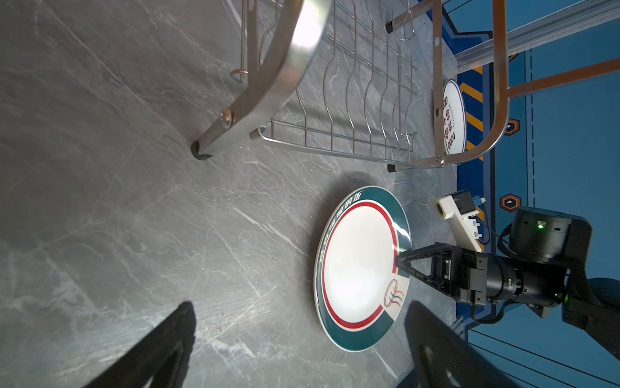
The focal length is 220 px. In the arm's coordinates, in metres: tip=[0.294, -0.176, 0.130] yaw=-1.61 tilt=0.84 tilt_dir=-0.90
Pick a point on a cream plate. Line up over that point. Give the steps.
Cream plate: pixel (360, 283)
Where the gripper would land: (209, 260)
Error right in the picture ≈ 0.210 m
Error up in the picture ≈ -0.067 m
Picture right, in the arm's axes = (cos(yaw), sin(yaw)) = (cos(-1.61), sin(-1.61)) = (-0.039, -0.999)
Picture up, in the arm's axes = (-sin(yaw), cos(yaw)) = (0.999, -0.039)
Move = error right · picture right + error up · picture up = 0.210 · (-0.039, -0.999) + (-0.067) · (0.999, -0.039) = (-0.075, -0.207) m
Goal = tip + move = (0.294, -0.176) + (-0.075, -0.207) = (0.219, -0.383) m
Length of the move = √((-0.075)² + (-0.207)²) = 0.220 m
Lined up to begin with (within 0.02 m)? 0.220 ≥ 0.02, so no
